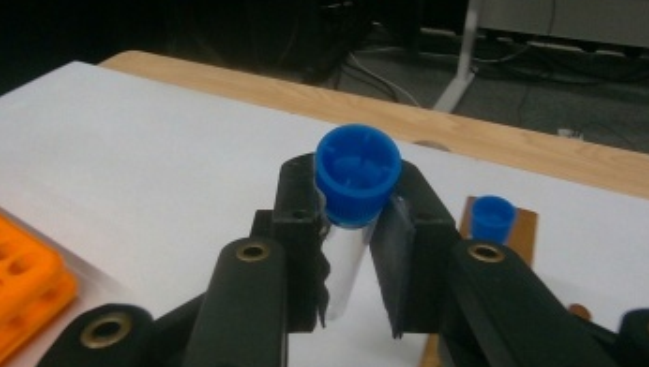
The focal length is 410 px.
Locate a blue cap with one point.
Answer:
(355, 173)

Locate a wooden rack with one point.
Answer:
[520,225]

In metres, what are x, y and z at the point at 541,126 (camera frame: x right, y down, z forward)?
(0.773, -0.206, 1.484)

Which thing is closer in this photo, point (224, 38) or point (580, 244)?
point (580, 244)

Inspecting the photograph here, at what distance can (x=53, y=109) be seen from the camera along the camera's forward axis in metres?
0.499

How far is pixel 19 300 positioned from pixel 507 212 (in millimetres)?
270

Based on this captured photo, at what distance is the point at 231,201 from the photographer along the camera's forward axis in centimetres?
35.6

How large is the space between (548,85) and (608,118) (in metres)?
0.279

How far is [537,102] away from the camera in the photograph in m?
1.602

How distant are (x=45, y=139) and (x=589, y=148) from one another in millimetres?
585

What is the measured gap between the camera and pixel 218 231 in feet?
1.082

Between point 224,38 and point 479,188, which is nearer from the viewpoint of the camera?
point 479,188

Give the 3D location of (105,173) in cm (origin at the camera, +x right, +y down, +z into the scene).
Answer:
(-21.8, -1.0, 39.5)

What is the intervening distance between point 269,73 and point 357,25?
0.627m

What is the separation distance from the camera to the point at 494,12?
4.989ft

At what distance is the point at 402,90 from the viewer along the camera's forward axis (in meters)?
1.732

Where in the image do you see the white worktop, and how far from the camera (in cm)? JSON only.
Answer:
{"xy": [141, 141], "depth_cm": 43.3}

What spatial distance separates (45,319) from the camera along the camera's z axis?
259mm

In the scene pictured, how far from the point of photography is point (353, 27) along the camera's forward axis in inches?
78.27

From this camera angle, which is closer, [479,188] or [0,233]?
[0,233]
